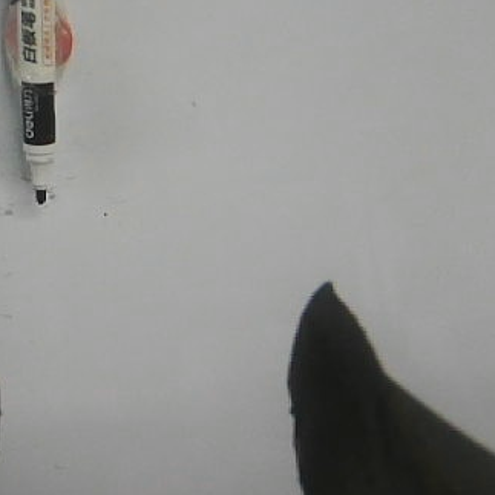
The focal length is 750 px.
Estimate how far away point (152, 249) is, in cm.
37.7
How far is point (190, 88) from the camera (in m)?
0.35
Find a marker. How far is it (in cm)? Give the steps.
Location: (39, 31)
Opposite edges: (6, 39), (71, 39)
Size in pixels = 71 - 6 = 65 px
Physical size ≈ 2.8 cm
Depth = focal length * physical size / size in pixels = 750 * 2.8 / 65 = 32.3 cm
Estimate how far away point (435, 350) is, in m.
0.41
